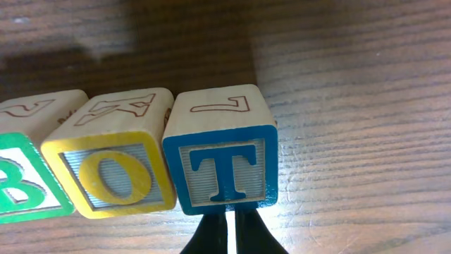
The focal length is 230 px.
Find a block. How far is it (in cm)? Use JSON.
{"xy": [220, 137], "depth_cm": 5.9}
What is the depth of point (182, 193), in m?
0.067
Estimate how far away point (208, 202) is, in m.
0.069
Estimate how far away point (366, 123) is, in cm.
9.3
